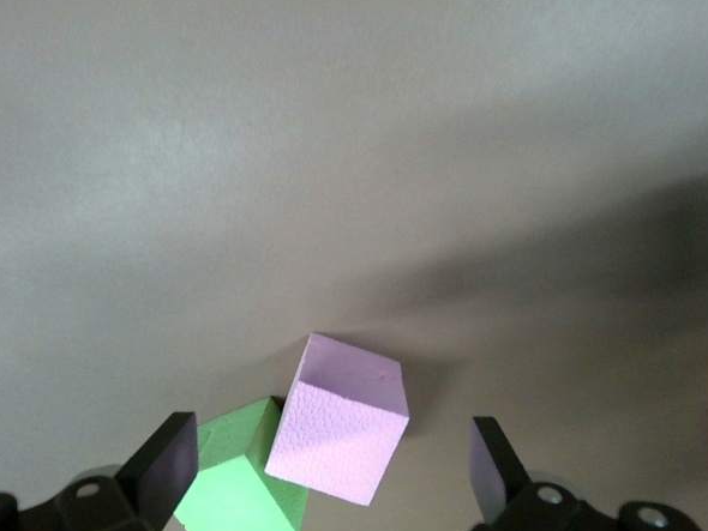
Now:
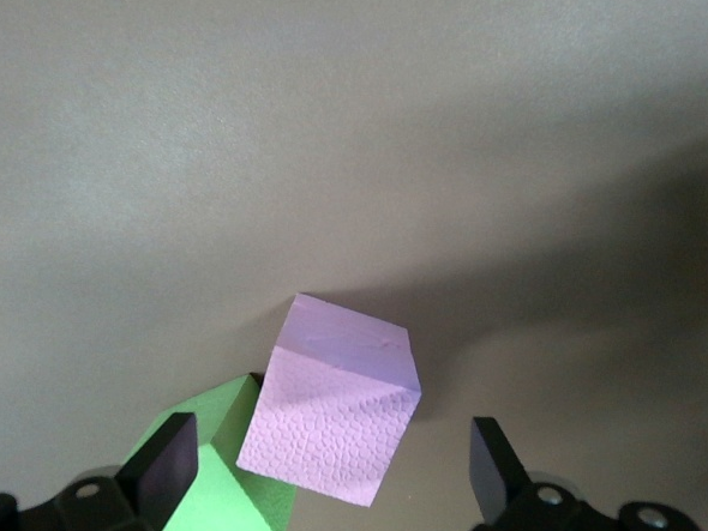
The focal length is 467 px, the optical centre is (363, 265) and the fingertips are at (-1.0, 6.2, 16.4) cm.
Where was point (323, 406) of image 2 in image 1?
[333, 427]
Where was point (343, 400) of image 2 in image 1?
[349, 423]
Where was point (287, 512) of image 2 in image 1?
[301, 510]
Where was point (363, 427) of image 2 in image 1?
[364, 443]
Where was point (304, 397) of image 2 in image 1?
[318, 420]
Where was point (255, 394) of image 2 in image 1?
[276, 415]
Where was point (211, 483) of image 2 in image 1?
[243, 486]
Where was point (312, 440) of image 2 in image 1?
[325, 453]
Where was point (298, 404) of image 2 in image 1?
[314, 425]
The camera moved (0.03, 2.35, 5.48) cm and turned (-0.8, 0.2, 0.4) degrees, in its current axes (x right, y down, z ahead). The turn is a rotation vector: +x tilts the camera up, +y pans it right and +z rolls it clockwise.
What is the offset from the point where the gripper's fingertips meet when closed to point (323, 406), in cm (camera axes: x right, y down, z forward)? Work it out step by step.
Match in image 1: (333, 427)
Lens distortion: small
With the camera's turn undone = (333, 427) rotated by (0.8, -0.2, -0.4) degrees = (333, 420)
Shift in y = 420 - 406 = 14 px
Pixels from centre = 420 - 265 = 155 px
Depth = (focal length * move down - pixels from centre * move ahead) / shift = (467 * 2.35 - 155 * 5.48) / 14 = (1097.45 - 849.4) / 14 = 248.05 / 14 = 17.7 cm
Right of the camera = (x - centre x) * depth / focal length = (323 - 363) * 17.7 / 467 = -1.5 cm
Down from the camera = (y - centre y) * depth / focal length = (406 - 265) * 17.7 / 467 = 5.3 cm
From the fingertips = (right, down, depth) - fingertips = (-1.5, 5.3, 17.7) - (-1.0, 6.2, 16.4) = (-0.5, -0.9, 1.3) cm
Between the fingers? no
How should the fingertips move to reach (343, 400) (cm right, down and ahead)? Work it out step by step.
Match in image 1: (349, 423)
Lens distortion: small
With the camera's turn undone = (349, 423) rotated by (0.8, -0.2, -0.4) degrees = (349, 416)
Shift in y = 416 - 400 = 16 px
Pixels from centre = 416 - 265 = 151 px
Depth = (focal length * move down - pixels from centre * move ahead) / shift = (467 * 2.35 - 151 * 5.48) / 16 = (1097.45 - 827.48) / 16 = 269.97 / 16 = 16.9 cm
Right of the camera = (x - centre x) * depth / focal length = (343 - 363) * 16.9 / 467 = -0.7 cm
Down from the camera = (y - centre y) * depth / focal length = (400 - 265) * 16.9 / 467 = 4.9 cm
From the fingertips = (right, down, depth) - fingertips = (-0.7, 4.9, 16.9) - (-1.0, 6.2, 16.4) = (0.3, -1.3, 0.5) cm
Between the fingers? maybe
